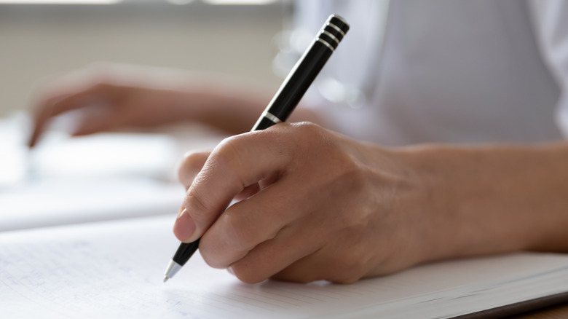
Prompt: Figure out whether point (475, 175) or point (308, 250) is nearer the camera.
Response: Point (308, 250).

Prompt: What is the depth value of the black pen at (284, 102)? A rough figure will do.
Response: 35 cm.

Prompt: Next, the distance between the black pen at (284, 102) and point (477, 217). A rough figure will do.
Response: 11 cm.

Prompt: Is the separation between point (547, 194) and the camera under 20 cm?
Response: No.

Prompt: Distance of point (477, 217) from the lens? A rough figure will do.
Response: 40 cm.

